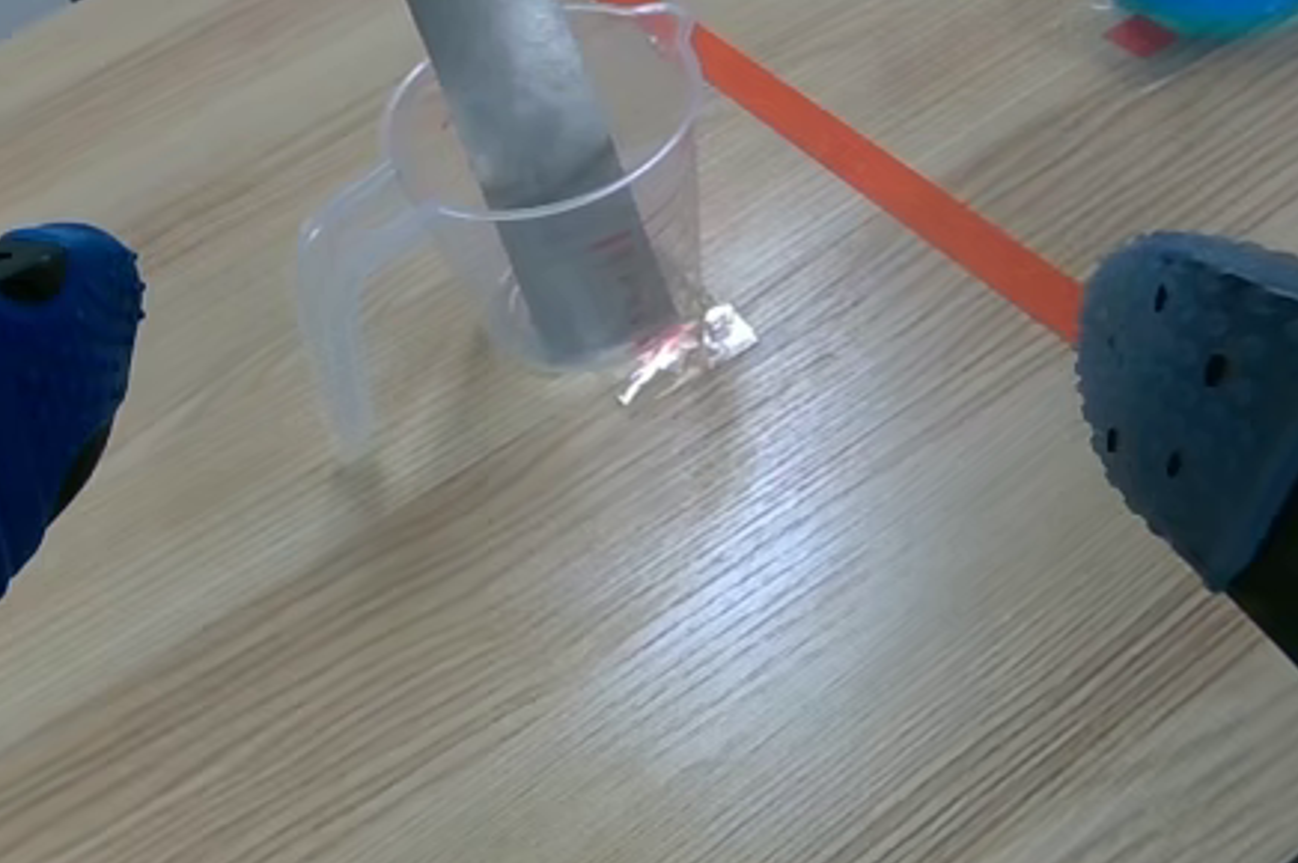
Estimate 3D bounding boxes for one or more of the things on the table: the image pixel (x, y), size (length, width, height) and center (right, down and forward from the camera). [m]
1. clear plastic measuring cup: [641, 63]; [0.131, 0.083, 0.087]; [-0.043, -0.059, 0.355] m

